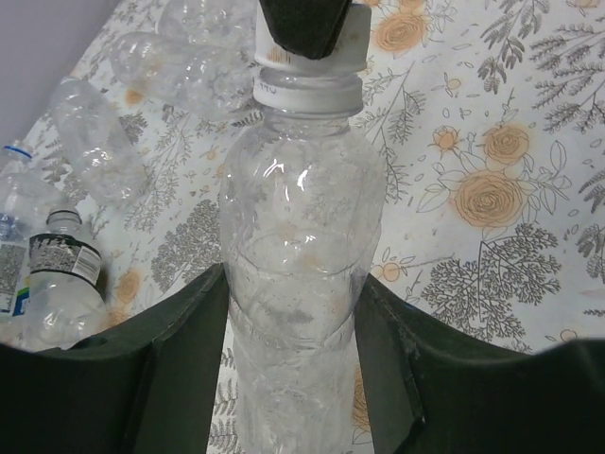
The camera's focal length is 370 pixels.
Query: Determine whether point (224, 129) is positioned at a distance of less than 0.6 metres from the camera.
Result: yes
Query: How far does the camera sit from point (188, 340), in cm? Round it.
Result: 9
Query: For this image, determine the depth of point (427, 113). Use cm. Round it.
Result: 28
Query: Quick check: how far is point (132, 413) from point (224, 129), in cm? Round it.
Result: 33
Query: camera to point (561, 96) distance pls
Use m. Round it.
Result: 0.24
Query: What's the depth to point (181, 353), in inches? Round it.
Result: 3
